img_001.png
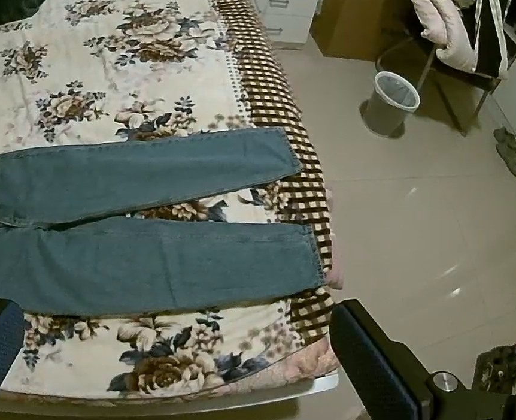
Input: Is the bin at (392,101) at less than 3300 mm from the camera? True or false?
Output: True.
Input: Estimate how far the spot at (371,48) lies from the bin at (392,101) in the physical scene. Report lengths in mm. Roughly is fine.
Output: From the bin at (392,101) to the spot at (371,48) it is 661 mm.
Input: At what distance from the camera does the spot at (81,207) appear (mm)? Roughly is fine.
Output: From where the picture was taken, the spot at (81,207) is about 778 mm away.
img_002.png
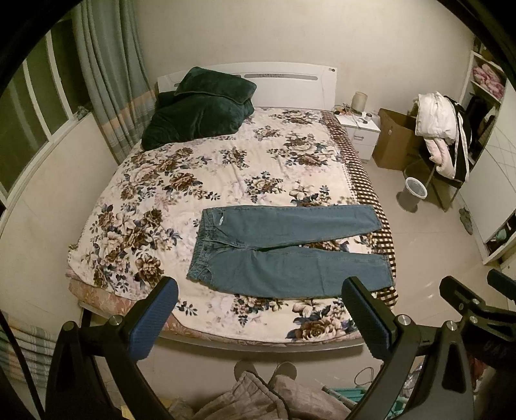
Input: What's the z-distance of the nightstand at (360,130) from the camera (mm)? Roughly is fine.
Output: The distance from the camera to the nightstand at (360,130) is 1625 mm.
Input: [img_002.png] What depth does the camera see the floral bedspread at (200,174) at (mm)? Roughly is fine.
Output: The floral bedspread at (200,174) has a depth from the camera of 1130 mm.
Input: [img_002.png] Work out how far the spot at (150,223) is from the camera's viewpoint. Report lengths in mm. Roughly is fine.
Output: Seen from the camera, the spot at (150,223) lies at a depth of 926 mm.
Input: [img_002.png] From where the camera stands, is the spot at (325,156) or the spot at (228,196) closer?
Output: Of the spot at (325,156) and the spot at (228,196), the shallower in depth is the spot at (228,196).
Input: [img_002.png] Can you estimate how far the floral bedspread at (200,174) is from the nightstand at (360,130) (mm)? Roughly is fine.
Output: The real-world distance between the nightstand at (360,130) and the floral bedspread at (200,174) is approximately 1567 mm.
